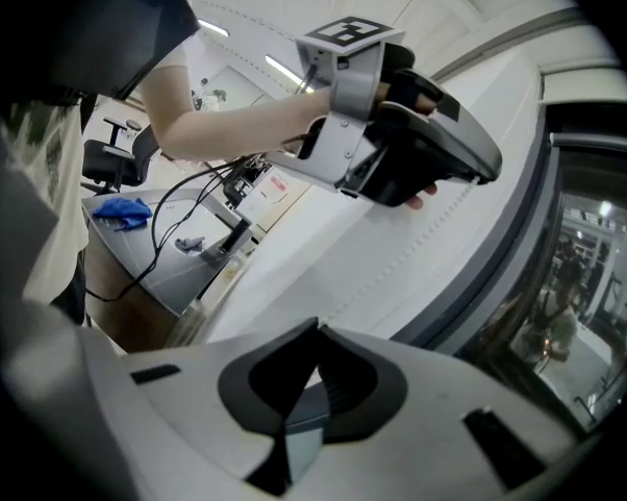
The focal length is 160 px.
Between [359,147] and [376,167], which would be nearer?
[359,147]

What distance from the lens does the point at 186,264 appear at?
43.0cm

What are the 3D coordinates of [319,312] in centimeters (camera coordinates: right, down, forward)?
(0.8, 9.2, 22.2)

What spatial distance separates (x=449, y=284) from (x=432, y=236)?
12.0 cm

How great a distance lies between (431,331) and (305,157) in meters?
0.343

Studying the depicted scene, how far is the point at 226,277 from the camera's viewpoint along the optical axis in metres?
1.468

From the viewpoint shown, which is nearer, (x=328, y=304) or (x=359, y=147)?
(x=359, y=147)

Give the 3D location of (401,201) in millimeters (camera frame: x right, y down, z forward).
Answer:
(80, -44, 127)

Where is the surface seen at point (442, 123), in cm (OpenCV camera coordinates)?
(7.6, -7.5, 5.9)

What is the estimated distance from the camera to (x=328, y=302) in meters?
0.218

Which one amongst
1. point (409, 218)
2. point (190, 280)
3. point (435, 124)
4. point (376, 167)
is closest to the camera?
point (435, 124)

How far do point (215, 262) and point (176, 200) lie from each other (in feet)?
1.380

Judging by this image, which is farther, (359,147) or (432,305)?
(432,305)

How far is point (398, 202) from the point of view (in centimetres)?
12.9

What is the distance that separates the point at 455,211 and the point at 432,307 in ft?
0.574

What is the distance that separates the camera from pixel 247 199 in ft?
4.920

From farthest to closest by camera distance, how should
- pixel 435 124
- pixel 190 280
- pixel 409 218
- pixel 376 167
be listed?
pixel 190 280 > pixel 409 218 > pixel 376 167 > pixel 435 124

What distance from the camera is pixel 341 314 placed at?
228 millimetres

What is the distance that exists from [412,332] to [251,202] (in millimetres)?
1648

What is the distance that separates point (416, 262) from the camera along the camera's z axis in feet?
0.696

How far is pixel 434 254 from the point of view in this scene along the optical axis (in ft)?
0.695

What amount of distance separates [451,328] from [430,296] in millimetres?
83

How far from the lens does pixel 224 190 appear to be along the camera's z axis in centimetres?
200.8
